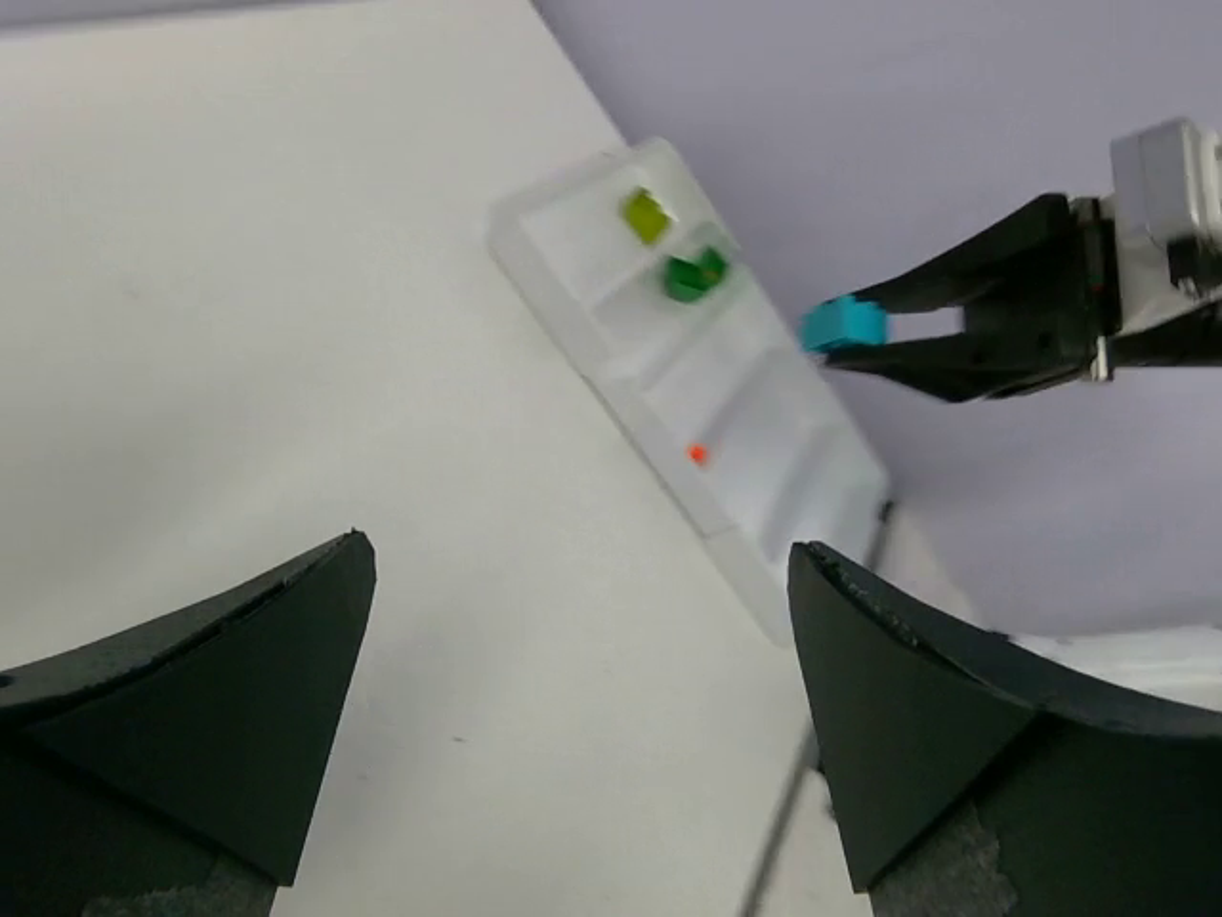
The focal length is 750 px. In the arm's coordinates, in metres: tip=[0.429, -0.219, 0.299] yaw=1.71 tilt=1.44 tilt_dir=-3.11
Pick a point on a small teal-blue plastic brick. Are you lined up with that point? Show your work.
Small teal-blue plastic brick: at (842, 323)
Where the gripper would land if it went straight down: (195, 733)
Offset right in the image ≈ 0.194 m
Offset up in the image ≈ 0.192 m
Image right, in the arm's axes = (cos(yaw), sin(yaw)) = (cos(1.71), sin(1.71)) = (-0.139, 0.990)
Image up, in the arm's axes = (-sin(yaw), cos(yaw)) = (-0.990, -0.139)
Move = offset right × image right + offset up × image up = 0.194 × (-0.139, 0.990) + 0.192 × (-0.990, -0.139) = (-0.217, 0.165) m
Target = tip + move = (0.429, -0.219) + (-0.217, 0.165) = (0.212, -0.054) m
Distance to move = √((-0.217)² + 0.165²) = 0.273 m
Lined up (within 0.02 m)? 0.273 ≥ 0.02, so no
